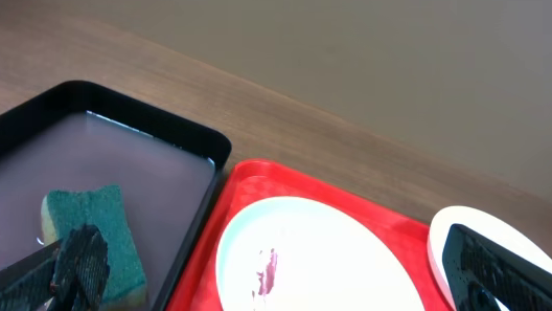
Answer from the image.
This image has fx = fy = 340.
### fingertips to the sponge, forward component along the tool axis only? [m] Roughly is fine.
0.11 m

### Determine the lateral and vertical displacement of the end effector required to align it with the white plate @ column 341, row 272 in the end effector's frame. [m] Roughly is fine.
right 0.06 m, then down 0.19 m

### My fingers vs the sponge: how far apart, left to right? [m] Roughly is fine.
left 0.14 m

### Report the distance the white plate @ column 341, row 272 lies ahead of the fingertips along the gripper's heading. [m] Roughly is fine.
0.15 m

